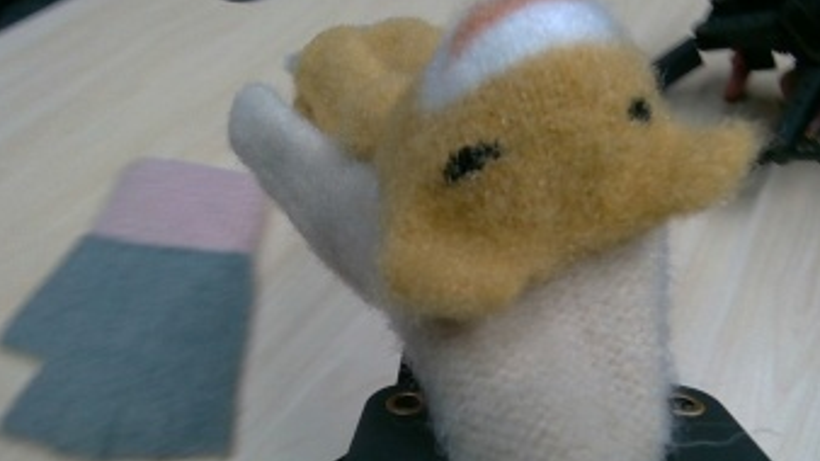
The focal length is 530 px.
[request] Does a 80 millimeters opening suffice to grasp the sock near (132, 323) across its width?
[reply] no
